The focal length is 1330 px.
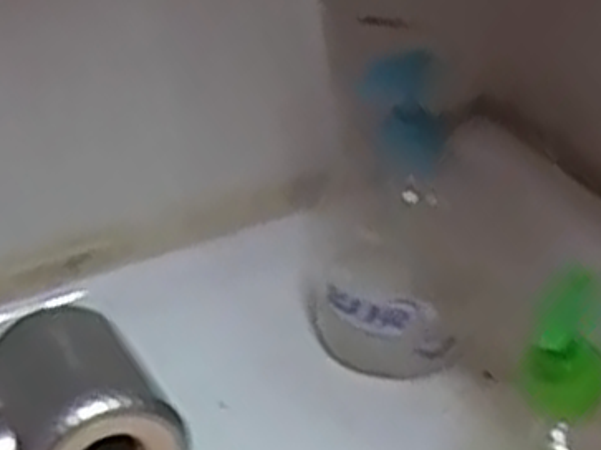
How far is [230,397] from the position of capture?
2.152ft

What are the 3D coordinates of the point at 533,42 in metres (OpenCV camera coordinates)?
(0.118, -0.093, 0.687)

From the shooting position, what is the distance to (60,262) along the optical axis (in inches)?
27.45

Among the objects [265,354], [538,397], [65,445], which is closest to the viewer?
[538,397]

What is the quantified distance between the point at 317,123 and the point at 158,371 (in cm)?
16.4

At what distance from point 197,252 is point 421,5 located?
169 millimetres

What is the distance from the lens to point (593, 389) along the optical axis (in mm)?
457

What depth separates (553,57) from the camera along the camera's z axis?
695 millimetres

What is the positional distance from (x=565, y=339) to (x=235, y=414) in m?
0.248

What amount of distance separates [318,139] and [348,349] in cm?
12.5

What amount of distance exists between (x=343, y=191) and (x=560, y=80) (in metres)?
0.142

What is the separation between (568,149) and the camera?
2.345 feet

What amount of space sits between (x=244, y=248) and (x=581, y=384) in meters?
0.272

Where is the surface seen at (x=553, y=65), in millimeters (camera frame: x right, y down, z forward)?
(130, -82, 697)

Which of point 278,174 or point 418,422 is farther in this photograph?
point 278,174

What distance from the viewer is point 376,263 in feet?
2.142

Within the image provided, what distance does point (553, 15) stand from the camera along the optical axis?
682mm

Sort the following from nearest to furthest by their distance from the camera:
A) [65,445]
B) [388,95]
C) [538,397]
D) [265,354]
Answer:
1. [538,397]
2. [65,445]
3. [388,95]
4. [265,354]

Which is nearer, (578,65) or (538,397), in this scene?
(538,397)

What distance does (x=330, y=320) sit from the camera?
665 millimetres

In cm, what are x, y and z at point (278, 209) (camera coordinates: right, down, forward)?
(-1.2, -0.9, 73.3)

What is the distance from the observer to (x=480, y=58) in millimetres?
686
